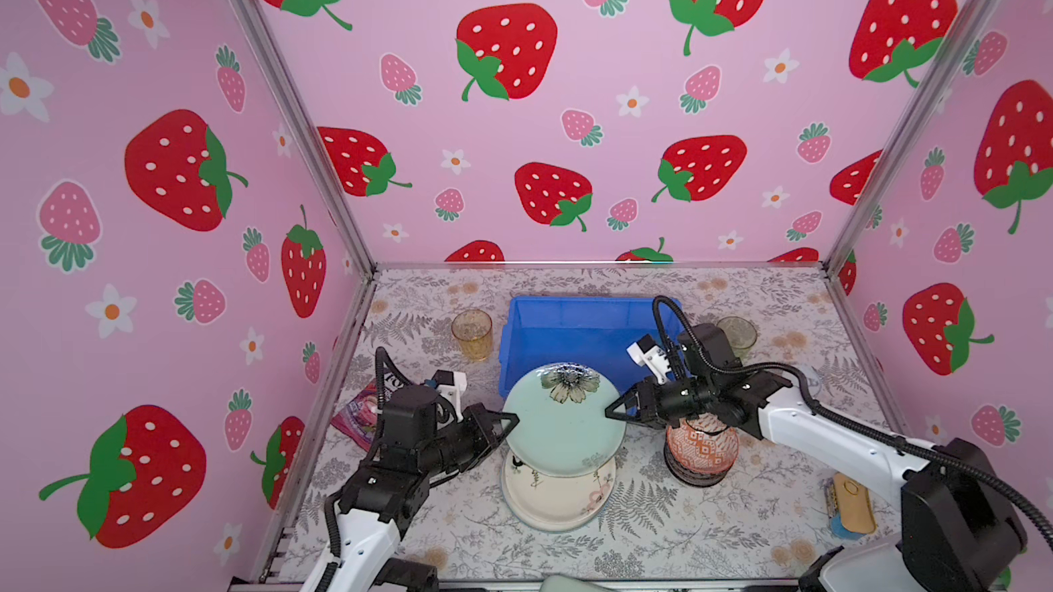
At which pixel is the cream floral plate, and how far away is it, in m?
(556, 504), 0.842 m
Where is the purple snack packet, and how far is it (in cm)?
(358, 419), 94.8 cm
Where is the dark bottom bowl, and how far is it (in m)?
(690, 477), 0.815 m
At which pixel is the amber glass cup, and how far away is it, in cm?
(473, 337), 97.7 cm
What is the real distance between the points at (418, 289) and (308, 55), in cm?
52.5
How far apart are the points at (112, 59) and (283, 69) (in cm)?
32.0
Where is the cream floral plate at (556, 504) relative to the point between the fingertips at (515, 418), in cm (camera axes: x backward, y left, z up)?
-5.6, -6.4, -16.0
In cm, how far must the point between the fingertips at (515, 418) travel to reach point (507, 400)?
3.4
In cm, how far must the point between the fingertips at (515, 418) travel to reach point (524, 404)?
3.6
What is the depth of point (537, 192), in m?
1.118
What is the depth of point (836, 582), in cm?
62.9
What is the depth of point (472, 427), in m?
0.696
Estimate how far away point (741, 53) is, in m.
0.885
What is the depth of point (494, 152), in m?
1.037
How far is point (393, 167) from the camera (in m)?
1.061
